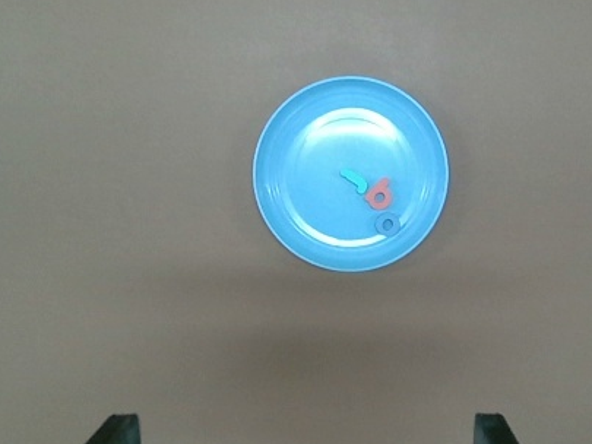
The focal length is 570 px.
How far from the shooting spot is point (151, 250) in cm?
61.7

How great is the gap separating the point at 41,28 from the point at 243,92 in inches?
8.52

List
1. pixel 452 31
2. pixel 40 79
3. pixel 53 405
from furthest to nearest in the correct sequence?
pixel 53 405
pixel 40 79
pixel 452 31

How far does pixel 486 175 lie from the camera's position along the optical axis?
581 mm

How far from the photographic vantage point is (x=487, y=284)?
593 mm

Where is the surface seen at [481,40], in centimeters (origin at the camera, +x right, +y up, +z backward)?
(19.1, 18.7, -56.4)

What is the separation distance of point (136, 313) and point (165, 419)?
0.12 meters

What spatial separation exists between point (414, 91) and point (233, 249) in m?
0.25

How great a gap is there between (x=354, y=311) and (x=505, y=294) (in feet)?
0.54

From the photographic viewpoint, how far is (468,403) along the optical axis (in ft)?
2.00

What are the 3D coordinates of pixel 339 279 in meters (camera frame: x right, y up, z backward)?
(0.048, -0.061, -0.605)

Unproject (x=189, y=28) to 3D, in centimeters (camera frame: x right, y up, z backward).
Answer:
(-10.8, 19.8, -58.6)

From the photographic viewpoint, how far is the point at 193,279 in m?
0.62

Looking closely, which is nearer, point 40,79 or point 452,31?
point 452,31

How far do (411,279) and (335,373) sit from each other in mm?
131

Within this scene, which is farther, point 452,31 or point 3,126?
point 3,126

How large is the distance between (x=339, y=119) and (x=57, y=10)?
0.31 meters

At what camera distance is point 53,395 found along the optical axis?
645mm

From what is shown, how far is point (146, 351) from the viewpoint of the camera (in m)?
0.63

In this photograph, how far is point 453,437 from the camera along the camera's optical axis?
614 millimetres

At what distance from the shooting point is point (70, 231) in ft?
2.04

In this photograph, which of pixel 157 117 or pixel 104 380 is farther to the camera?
pixel 104 380

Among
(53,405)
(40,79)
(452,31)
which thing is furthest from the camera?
(53,405)
